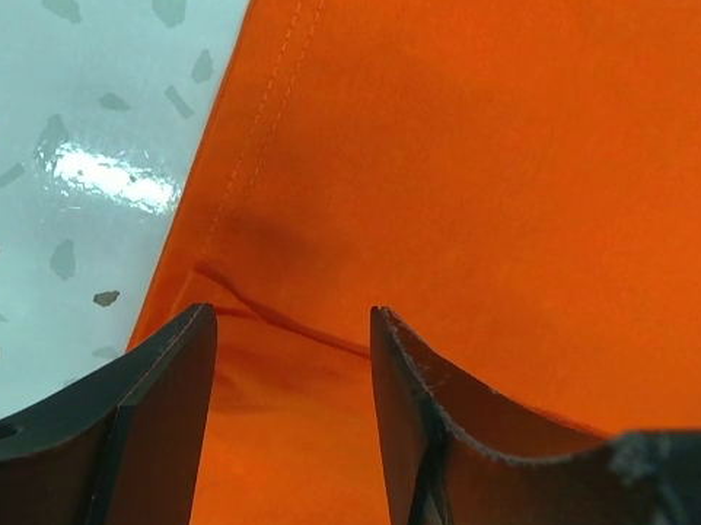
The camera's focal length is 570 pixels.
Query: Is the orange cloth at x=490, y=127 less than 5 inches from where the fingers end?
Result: Yes
